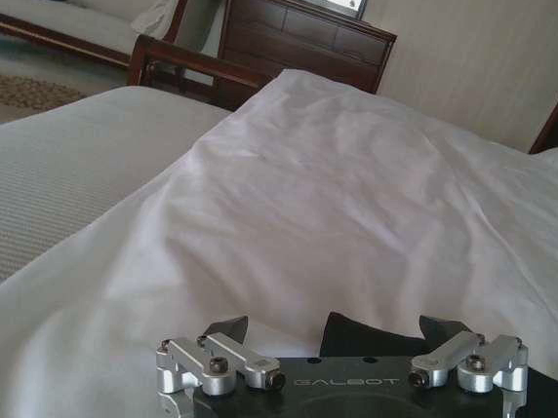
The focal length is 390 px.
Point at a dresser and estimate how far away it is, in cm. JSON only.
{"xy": [271, 35], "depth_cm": 261.4}
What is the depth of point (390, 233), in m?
0.416
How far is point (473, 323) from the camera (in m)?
0.324
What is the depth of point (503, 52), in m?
3.056
